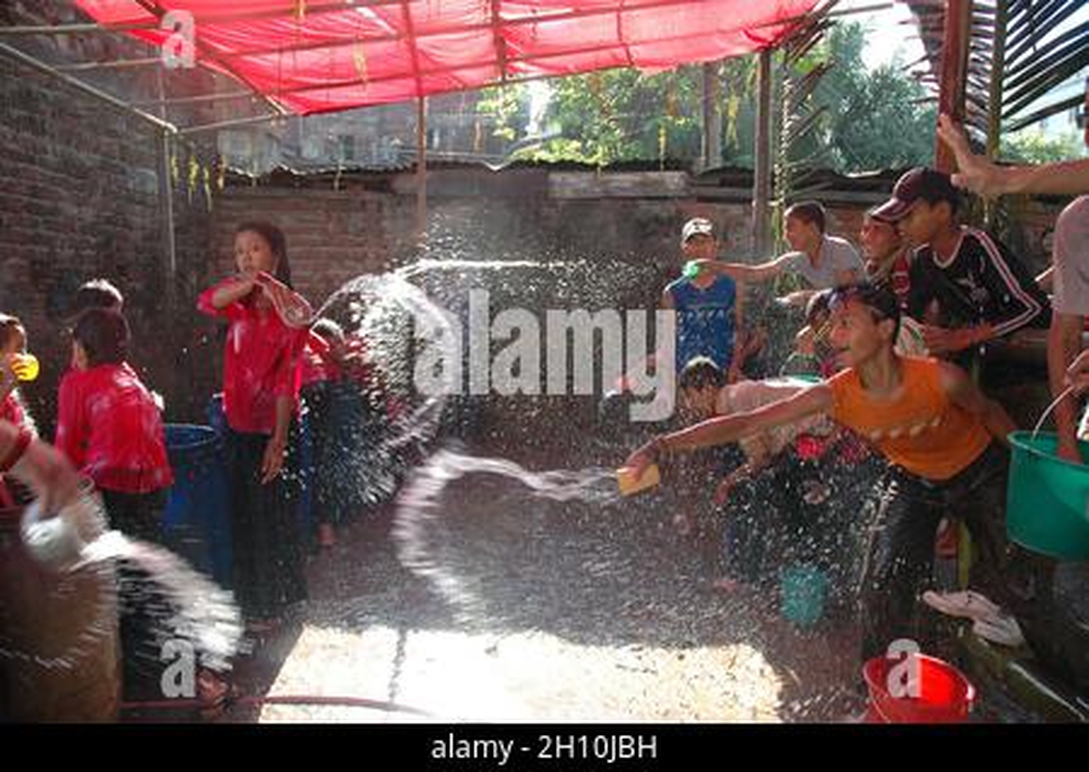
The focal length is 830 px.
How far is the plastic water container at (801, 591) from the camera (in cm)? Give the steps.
Opposite edges: (805, 563), (805, 627)
True span ~ 32.3 cm
Span in the image = 627 - 563 = 64 px
Distance from the camera = focal length * true span / span in the image = 830 * 32.3 / 64 = 418.9 cm
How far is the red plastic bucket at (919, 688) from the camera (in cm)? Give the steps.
Opposite edges: (867, 689), (975, 689)
True span ~ 34.2 cm
Span in the image = 975 - 867 = 108 px
Distance from the camera = focal length * true span / span in the image = 830 * 34.2 / 108 = 262.8 cm
